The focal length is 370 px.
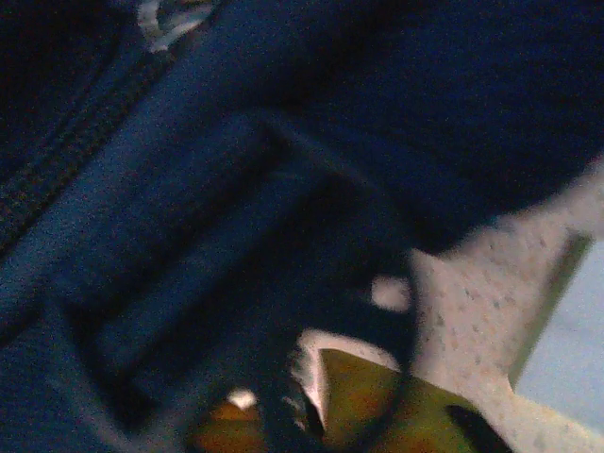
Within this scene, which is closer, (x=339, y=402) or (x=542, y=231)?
(x=339, y=402)

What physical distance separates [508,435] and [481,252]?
0.204 ft

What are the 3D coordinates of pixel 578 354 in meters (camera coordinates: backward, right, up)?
(-0.112, 0.084, -0.038)

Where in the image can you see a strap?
(189, 275)

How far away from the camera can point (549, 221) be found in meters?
0.11

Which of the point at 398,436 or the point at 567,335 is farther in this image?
the point at 567,335

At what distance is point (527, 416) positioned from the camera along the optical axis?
0.390 feet

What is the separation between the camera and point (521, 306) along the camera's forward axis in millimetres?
116

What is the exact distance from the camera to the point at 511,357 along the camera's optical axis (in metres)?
0.12

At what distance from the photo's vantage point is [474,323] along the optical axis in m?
0.12

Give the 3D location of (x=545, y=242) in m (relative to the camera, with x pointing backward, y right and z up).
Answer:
(-0.113, 0.075, -0.004)

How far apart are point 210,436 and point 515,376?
0.342 feet

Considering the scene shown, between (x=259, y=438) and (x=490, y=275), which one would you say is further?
(x=490, y=275)

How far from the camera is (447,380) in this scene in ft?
0.41

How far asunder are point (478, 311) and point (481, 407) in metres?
0.03

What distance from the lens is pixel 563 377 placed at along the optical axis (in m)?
0.11

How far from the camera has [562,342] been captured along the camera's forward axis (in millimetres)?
113
